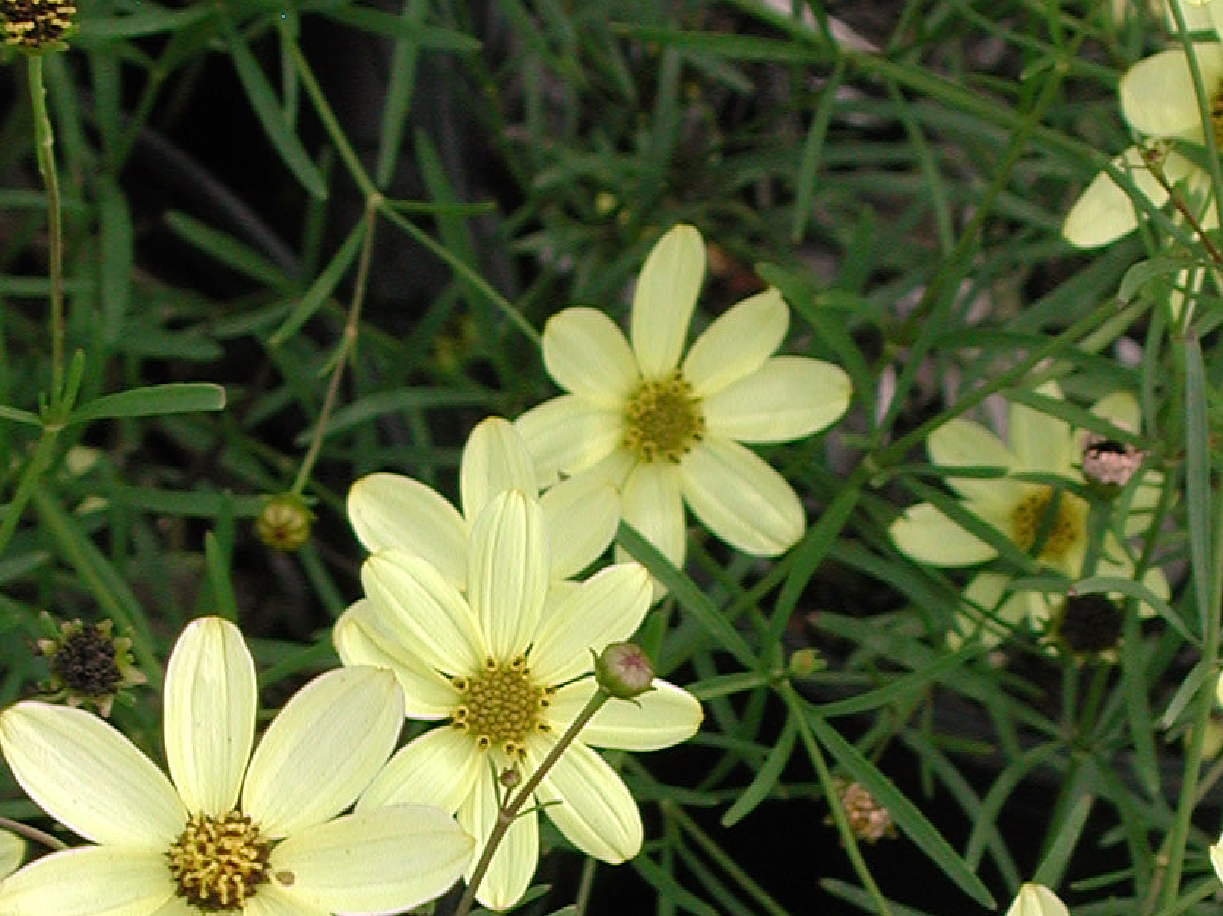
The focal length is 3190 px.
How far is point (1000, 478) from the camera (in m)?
0.350
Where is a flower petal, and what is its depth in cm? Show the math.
Pixel: (208, 713)
Endpoints: (206, 813), (211, 615)
Size in the image = √((211 − 206)² + (813 − 615)²) = 198 px
Real size ≈ 1.7 cm
Depth = focal length × real size ÷ size in the image = 3190 × 1.7 ÷ 198 = 27.4 cm
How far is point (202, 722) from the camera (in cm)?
27.0
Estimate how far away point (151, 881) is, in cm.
26.7
